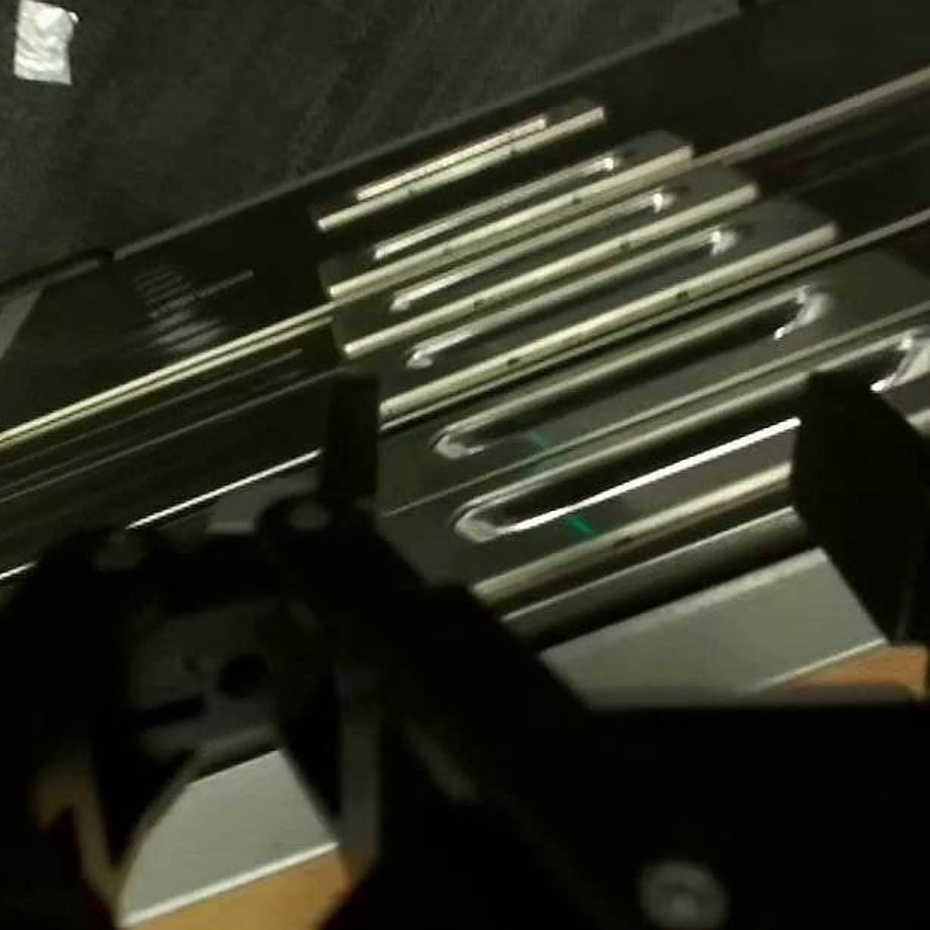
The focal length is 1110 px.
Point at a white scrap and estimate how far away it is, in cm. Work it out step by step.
Pixel: (42, 44)
Edge pixels: (40, 82), (48, 4)
Span in pixels = √((48 − 40)² + (82 − 4)²) = 78 px
Real span ≈ 7.4 cm
Distance from the camera = focal length × real span ÷ span in pixels = 1110 × 7.4 ÷ 78 = 105.3 cm
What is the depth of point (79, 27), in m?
1.077
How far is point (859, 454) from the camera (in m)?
0.147
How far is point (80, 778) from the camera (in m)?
0.097
